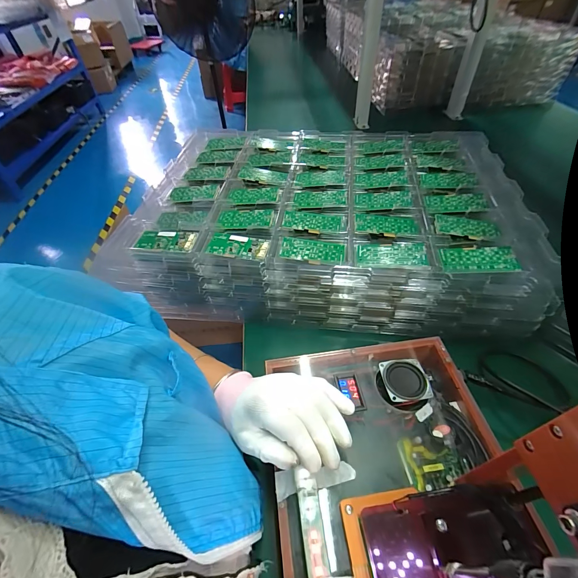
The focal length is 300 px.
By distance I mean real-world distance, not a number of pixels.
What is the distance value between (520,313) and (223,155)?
616 millimetres

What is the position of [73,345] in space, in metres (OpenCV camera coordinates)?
(-0.138, 0.036, 0.192)

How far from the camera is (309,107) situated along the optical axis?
1.208 meters

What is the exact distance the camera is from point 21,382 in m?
0.161

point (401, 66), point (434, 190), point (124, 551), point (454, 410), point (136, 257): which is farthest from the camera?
point (401, 66)

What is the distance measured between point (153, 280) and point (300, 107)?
1087 millimetres

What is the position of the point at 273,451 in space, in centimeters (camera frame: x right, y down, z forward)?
(-1.4, 14.4, 26.5)

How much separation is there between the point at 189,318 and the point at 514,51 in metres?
1.264

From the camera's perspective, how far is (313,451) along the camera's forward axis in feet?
0.865

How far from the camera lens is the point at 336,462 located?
0.869 ft

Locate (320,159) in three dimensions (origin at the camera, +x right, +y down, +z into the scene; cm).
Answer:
(6.6, -27.0, 62.6)

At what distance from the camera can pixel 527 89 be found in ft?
3.493

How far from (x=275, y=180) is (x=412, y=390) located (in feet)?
1.429

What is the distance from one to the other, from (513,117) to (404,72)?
38.8cm

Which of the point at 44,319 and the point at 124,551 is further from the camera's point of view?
the point at 44,319

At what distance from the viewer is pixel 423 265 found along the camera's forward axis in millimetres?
404

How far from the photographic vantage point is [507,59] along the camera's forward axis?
3.133ft

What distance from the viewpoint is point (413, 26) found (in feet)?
3.844

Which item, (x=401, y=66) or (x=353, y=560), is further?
(x=401, y=66)

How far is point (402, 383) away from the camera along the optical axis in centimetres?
35.7

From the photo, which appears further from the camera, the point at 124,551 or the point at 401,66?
the point at 401,66

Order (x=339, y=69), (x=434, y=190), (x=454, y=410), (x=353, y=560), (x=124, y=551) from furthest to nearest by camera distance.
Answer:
(x=339, y=69)
(x=434, y=190)
(x=454, y=410)
(x=353, y=560)
(x=124, y=551)

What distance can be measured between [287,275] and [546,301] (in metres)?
0.338
